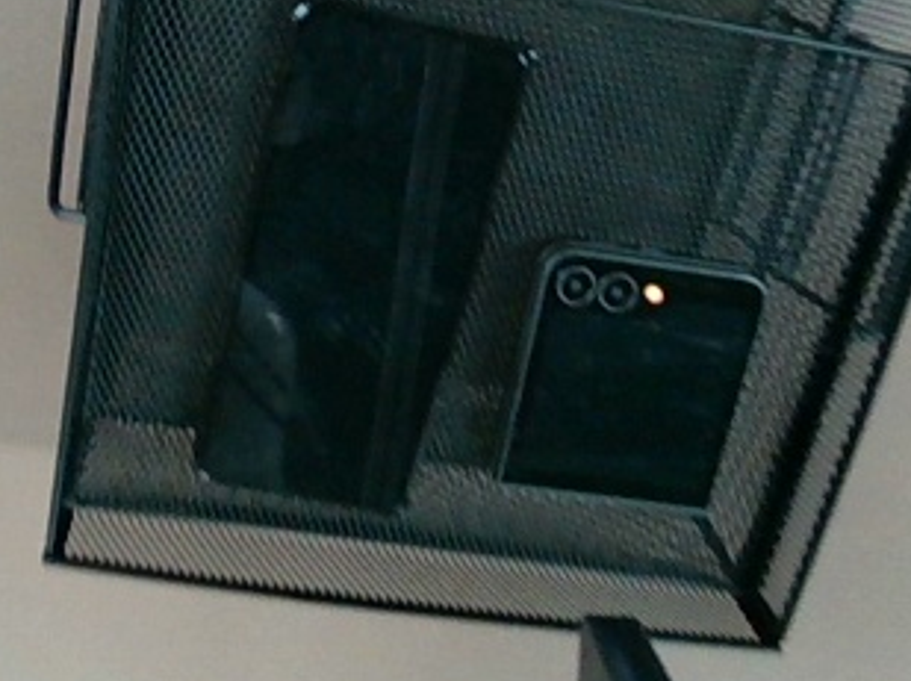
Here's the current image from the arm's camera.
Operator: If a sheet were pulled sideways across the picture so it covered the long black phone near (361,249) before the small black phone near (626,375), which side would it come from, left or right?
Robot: left
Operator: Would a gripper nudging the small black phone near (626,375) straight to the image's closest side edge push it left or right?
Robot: right
